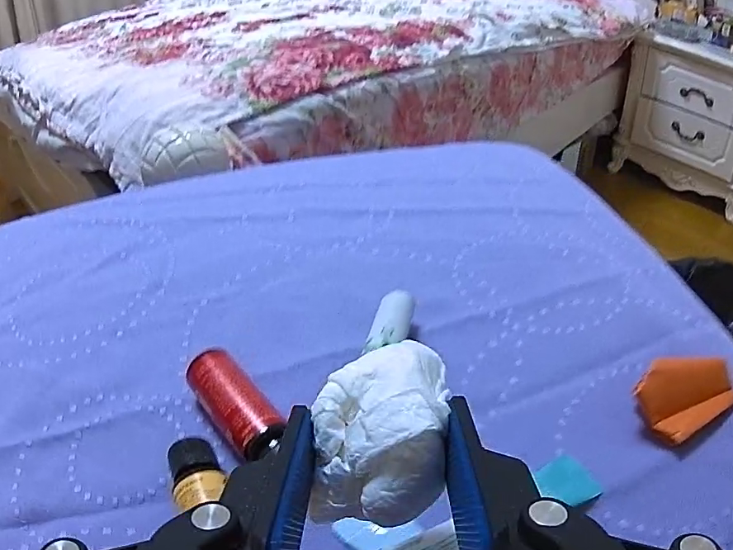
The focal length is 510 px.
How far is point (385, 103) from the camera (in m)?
0.665
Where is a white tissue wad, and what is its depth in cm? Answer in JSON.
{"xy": [380, 411], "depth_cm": 10.5}
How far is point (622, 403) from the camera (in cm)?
20.4
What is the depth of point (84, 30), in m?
1.137
